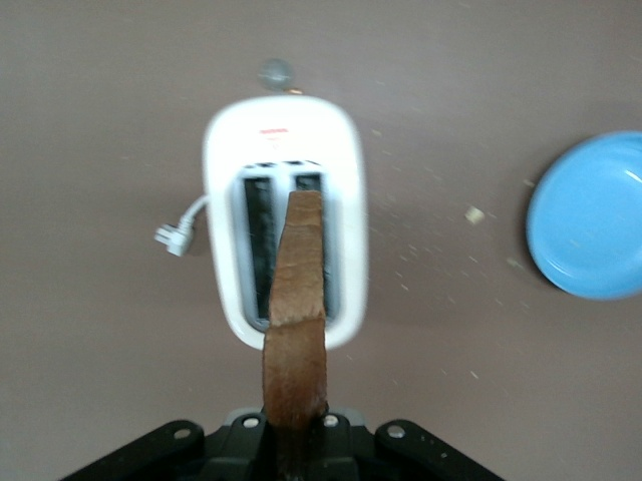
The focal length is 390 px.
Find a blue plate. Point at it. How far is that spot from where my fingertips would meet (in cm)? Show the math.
Where the fingertips would meet: pixel (299, 391), depth ≈ 16.4 cm
Blue plate: pixel (585, 210), depth ≈ 46.4 cm
Forward = object depth - fingertip depth = 46.4 - 16.4 = 30.0 cm
Right of the fingertips ≈ 32.5 cm
Down from the fingertips ≈ -10.3 cm
Straight-line distance = sqrt(forward^2 + right^2 + down^2) = sqrt(30.0^2 + 32.5^2 + (-10.3)^2) = 45.4 cm
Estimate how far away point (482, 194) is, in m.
0.469
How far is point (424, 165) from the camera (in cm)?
46.1
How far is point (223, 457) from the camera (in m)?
0.097
